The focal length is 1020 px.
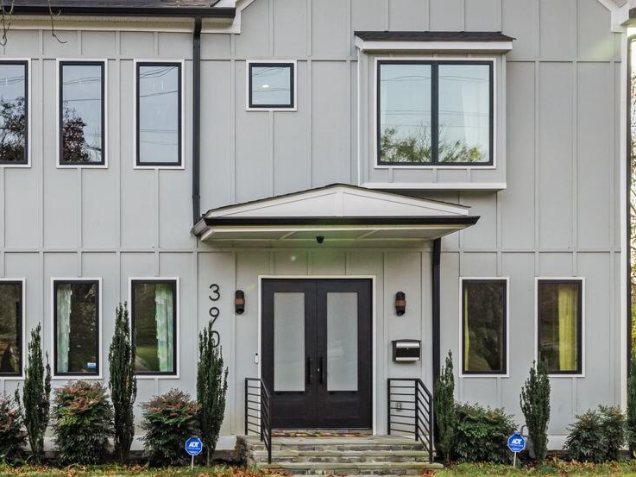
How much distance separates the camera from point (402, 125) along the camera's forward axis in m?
15.2

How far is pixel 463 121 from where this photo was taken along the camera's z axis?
15.4 metres

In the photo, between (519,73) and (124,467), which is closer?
(124,467)

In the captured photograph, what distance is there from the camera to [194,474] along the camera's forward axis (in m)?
13.0

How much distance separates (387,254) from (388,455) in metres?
2.86

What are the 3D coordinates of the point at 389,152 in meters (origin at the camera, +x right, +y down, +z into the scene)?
(0.98, -1.25, 15.14)

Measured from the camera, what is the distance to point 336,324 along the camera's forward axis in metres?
15.1

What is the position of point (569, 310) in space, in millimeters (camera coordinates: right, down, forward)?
(3548, 1024, 15968)

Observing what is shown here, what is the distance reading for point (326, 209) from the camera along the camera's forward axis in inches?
527

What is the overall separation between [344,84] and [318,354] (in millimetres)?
3934

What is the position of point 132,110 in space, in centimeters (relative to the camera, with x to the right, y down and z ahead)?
(-266, -185, 1445)

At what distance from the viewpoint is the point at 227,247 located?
48.2 ft

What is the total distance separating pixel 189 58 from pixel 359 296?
13.9 ft

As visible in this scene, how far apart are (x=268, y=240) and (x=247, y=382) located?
6.77 ft

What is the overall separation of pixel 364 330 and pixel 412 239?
1.49 meters

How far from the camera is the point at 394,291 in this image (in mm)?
15218

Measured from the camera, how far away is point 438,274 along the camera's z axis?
1526 cm

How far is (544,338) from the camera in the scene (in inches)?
623

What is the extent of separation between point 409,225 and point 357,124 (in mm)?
2067
